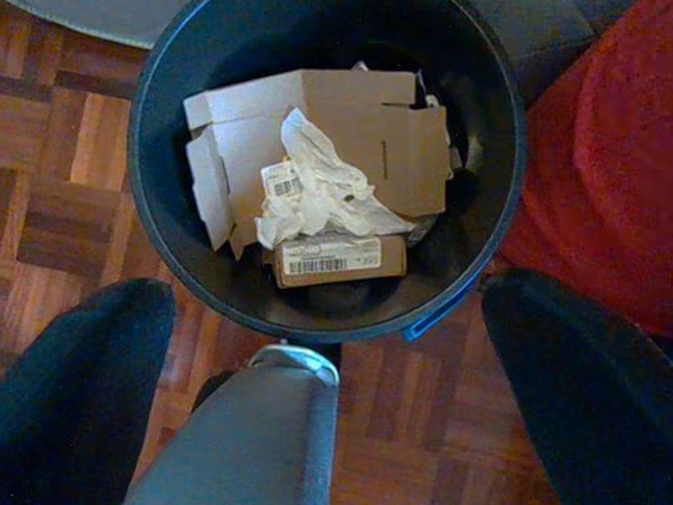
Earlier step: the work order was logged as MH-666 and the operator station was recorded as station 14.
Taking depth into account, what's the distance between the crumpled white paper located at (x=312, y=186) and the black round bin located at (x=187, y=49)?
0.148 metres
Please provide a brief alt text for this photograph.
A dark round container holding discarded packaging stands on a wooden parquet floor.
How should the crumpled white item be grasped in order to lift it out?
Pinch it gently from above.
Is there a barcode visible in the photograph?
Yes, there is.
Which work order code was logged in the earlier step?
MH-666
